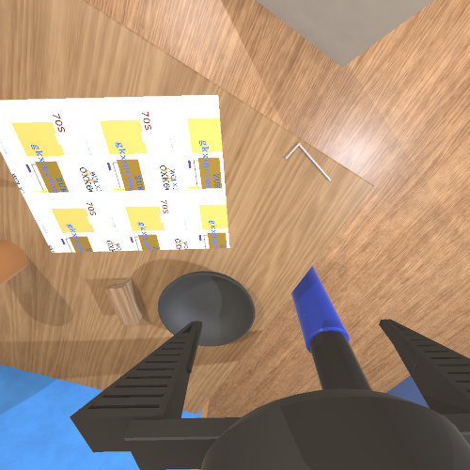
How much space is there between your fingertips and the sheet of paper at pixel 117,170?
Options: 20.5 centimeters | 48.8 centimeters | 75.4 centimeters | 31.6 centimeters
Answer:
31.6 centimeters
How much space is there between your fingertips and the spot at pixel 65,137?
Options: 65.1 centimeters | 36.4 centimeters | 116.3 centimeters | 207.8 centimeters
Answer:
36.4 centimeters
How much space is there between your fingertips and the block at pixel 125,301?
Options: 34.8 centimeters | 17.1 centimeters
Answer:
34.8 centimeters
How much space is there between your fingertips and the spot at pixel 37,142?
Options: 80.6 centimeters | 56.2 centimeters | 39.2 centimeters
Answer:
39.2 centimeters
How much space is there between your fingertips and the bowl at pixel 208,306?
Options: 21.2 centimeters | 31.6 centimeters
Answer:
31.6 centimeters
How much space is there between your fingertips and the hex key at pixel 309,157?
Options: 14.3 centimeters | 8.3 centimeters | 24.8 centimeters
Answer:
24.8 centimeters
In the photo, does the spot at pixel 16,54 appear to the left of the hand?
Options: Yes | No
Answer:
Yes
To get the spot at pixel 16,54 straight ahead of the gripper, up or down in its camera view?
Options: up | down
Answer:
up
